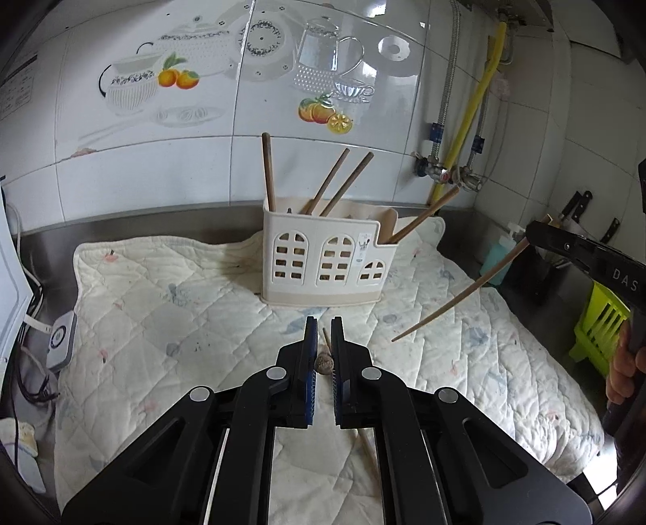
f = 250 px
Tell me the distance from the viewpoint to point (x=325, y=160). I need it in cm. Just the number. 41
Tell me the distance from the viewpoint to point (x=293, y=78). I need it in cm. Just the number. 31
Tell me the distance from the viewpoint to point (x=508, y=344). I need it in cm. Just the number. 33
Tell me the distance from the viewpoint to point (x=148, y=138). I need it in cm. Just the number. 27
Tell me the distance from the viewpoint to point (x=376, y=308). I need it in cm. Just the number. 39
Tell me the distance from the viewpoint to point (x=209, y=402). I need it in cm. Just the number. 6
